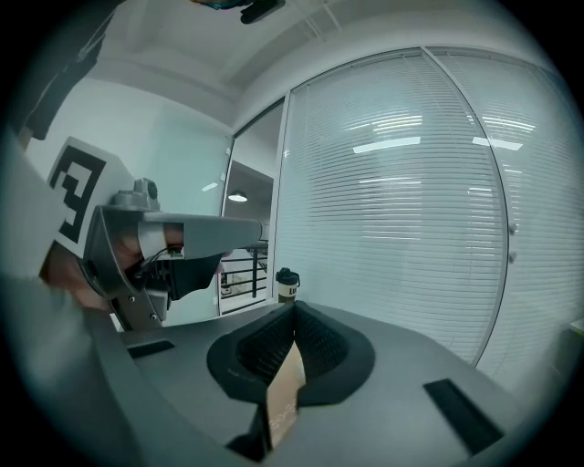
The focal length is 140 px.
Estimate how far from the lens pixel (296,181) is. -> 72.3 cm
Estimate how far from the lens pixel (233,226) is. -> 10.3 cm
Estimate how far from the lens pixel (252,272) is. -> 210.6 cm
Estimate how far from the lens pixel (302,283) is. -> 64.9 cm
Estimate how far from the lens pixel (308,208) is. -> 66.6 cm
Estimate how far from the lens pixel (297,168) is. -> 72.7 cm
